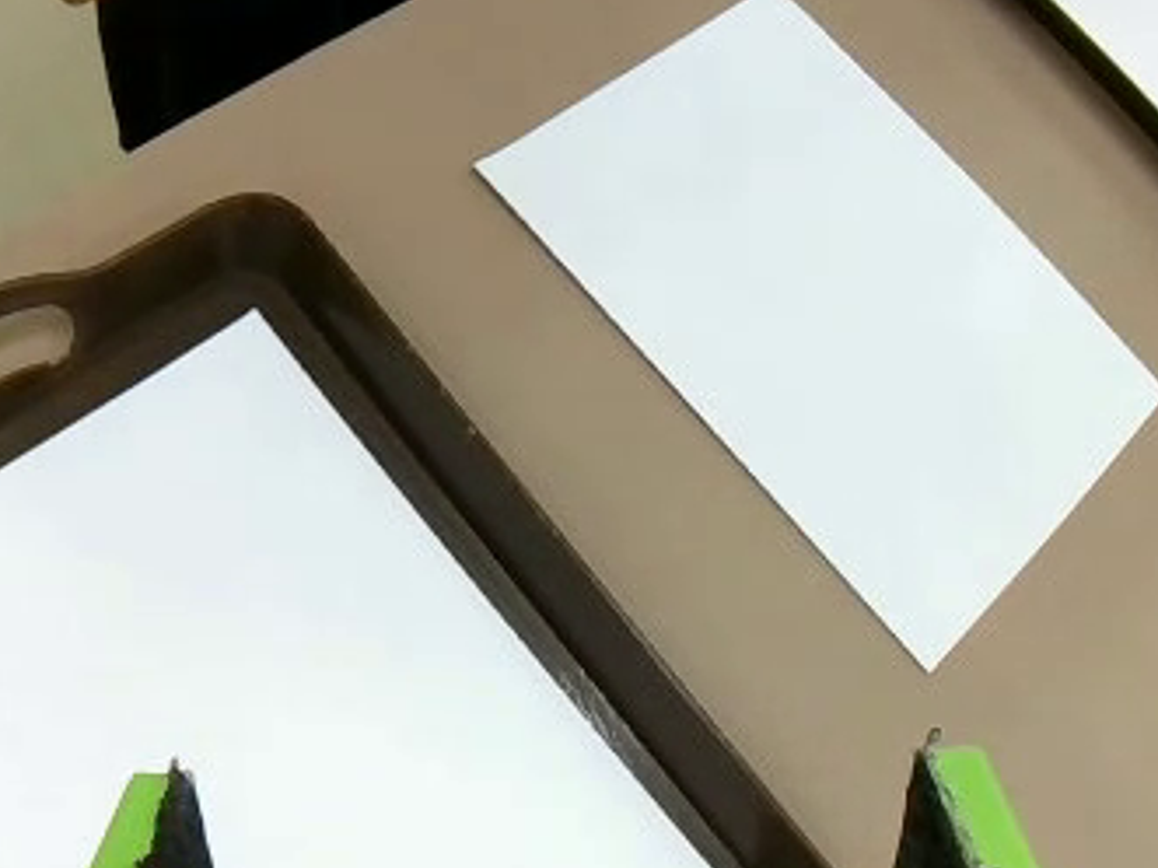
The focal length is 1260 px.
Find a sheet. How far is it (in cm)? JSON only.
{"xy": [848, 309], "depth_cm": 56.6}
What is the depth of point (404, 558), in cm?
47.8
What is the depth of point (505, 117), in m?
0.57
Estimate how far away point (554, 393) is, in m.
0.52
